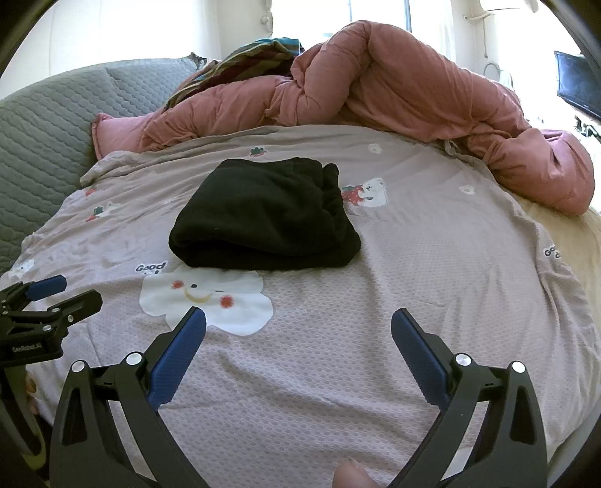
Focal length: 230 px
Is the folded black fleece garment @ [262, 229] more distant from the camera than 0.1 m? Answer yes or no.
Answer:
yes
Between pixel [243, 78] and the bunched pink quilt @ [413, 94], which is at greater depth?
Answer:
That's pixel [243, 78].
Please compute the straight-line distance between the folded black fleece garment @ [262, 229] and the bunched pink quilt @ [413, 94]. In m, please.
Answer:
Straight line: 0.518 m.
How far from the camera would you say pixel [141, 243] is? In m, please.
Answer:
Its depth is about 0.293 m.
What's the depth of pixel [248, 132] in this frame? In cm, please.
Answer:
Close to 58.3 cm.
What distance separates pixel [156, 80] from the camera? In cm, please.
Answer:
Roughly 91.2 cm from the viewpoint.
